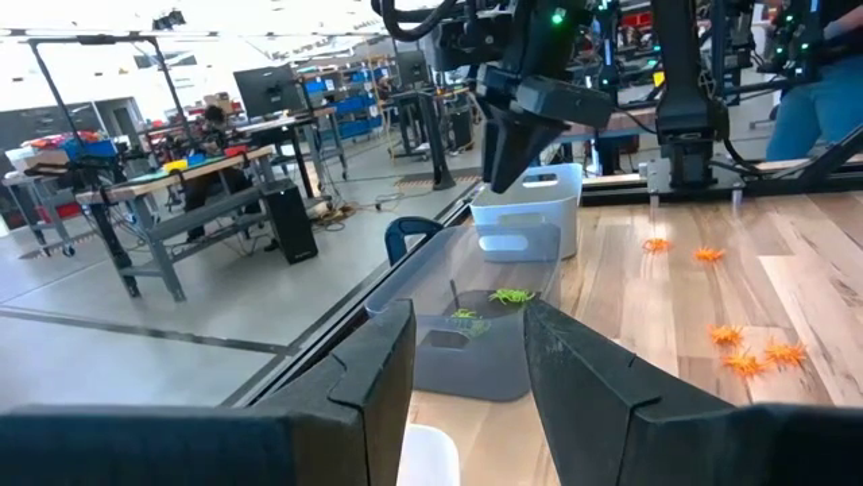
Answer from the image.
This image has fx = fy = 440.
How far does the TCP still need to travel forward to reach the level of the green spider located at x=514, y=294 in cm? 34.3 cm more.
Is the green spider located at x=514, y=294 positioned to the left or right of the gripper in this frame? The green spider located at x=514, y=294? right.
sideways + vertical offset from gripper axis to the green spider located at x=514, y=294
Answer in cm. Move 7.7 cm right and 16.0 cm down.
